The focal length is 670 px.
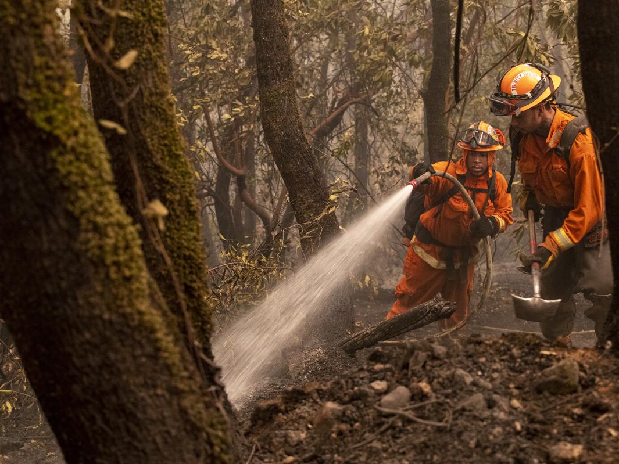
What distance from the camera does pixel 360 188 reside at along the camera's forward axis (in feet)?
40.0

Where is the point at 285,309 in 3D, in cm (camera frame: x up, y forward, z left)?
(-70, 608, 22)

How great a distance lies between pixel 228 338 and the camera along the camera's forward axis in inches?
241

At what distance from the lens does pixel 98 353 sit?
1834mm

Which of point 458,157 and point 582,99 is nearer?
point 582,99

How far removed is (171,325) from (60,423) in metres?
0.41

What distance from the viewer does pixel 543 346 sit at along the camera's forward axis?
9.43 feet

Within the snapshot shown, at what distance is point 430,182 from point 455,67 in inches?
110

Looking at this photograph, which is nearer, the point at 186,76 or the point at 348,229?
the point at 348,229

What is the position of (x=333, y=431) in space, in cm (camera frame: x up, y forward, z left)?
(-78, 265, -10)

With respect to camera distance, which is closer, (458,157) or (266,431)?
(266,431)

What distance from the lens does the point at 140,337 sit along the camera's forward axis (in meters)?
1.89

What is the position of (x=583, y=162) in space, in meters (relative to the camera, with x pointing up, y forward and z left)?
(0.47, 4.48, -1.84)

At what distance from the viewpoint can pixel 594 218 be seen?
15.0 ft

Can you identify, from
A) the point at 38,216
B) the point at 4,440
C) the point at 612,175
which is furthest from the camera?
the point at 4,440

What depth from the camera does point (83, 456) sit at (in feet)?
6.41

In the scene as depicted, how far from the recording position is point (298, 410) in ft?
9.75

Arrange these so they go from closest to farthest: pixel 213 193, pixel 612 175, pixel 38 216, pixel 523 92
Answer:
1. pixel 38 216
2. pixel 612 175
3. pixel 523 92
4. pixel 213 193

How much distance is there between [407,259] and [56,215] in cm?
484

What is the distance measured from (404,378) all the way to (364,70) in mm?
6337

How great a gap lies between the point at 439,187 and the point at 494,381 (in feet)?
11.1

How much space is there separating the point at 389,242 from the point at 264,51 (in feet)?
17.9

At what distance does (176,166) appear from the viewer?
230cm
